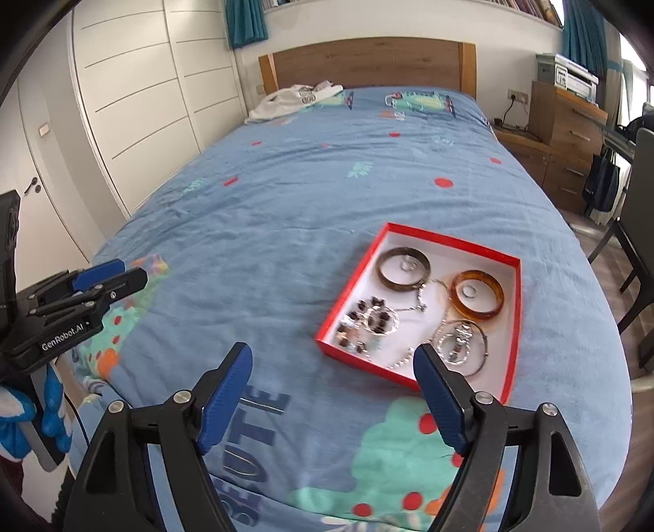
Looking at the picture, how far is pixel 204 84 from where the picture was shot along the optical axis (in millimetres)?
1216

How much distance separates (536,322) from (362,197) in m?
0.375

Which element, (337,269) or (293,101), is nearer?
(337,269)

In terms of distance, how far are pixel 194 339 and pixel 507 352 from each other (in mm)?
397

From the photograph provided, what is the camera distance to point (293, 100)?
122.0 cm

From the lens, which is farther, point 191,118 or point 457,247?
point 191,118

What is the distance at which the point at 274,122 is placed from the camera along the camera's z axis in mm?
1149

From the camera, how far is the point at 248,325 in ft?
1.025

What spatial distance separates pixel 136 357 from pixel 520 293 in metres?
0.549

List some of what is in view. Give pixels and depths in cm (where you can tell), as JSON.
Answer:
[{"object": "amber bangle", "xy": [477, 294]}, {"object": "bead bracelet", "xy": [370, 321]}, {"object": "dark brown bangle", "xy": [404, 264]}, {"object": "silver chain", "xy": [403, 361]}, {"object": "watch", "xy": [461, 343], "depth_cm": 25.4}]

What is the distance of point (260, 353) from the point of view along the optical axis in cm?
28.4

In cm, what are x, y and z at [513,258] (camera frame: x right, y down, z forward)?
(24.2, -2.8, 27.4)

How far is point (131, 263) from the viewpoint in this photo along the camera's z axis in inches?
18.49

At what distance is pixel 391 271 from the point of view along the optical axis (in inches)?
13.46

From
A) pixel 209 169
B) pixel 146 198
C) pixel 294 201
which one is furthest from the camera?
pixel 146 198

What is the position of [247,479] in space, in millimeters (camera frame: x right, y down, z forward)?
(-92, 214, 196)

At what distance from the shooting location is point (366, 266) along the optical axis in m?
0.323

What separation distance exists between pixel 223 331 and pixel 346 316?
16.6 cm
